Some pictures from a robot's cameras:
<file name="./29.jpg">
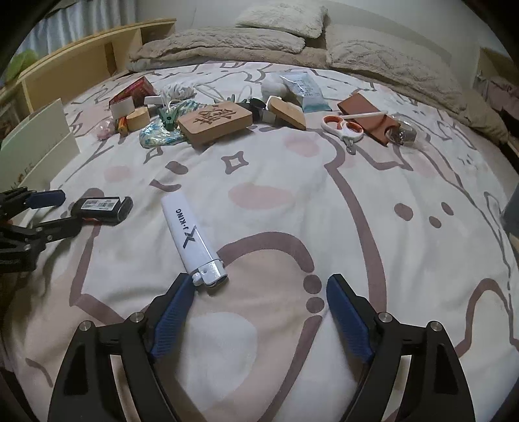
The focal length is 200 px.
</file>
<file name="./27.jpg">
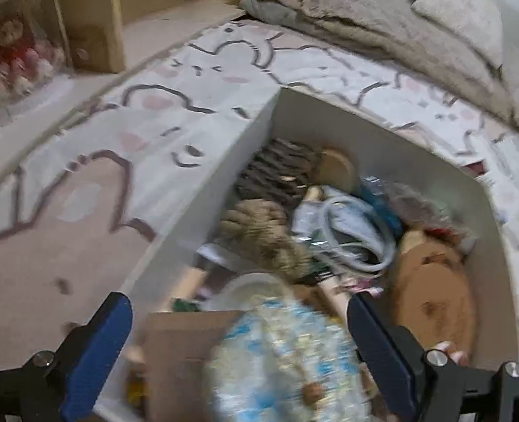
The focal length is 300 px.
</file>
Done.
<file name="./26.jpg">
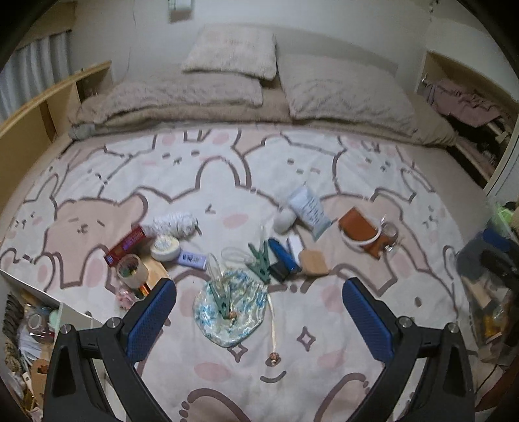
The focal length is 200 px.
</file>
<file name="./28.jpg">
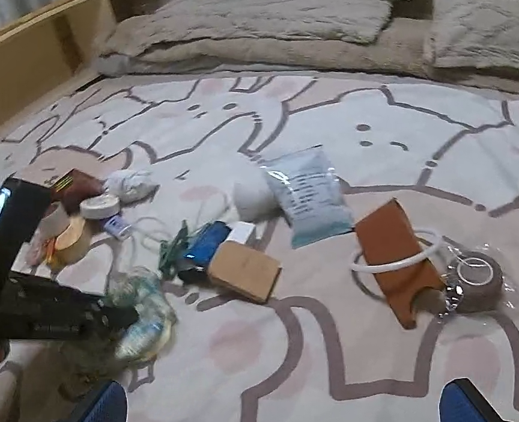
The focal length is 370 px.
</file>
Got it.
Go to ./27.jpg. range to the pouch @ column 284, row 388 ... 0.13 m
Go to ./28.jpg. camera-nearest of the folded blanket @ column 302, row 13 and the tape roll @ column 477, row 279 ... the tape roll
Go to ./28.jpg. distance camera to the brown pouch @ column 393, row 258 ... 0.28 m
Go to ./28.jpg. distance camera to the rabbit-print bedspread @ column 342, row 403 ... 0.22 m
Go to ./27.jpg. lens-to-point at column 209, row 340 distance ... 0.15 m
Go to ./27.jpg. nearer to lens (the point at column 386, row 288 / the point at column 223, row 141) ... the point at column 386, row 288
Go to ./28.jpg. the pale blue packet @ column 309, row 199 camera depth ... 0.35 m
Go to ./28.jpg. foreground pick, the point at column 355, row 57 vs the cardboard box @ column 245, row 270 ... the cardboard box @ column 245, row 270
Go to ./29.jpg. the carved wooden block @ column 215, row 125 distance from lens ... 0.19 m
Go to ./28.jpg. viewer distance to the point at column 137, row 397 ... 0.25 m
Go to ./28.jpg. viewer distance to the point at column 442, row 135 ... 0.45 m
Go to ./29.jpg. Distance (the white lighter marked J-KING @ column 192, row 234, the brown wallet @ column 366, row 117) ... 0.28 m
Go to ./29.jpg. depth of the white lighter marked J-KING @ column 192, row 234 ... 0.12 m
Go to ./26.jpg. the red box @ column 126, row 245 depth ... 0.25 m
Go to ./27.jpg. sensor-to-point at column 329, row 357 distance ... 0.14 m
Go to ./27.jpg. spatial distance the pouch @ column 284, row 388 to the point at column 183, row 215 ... 0.11 m
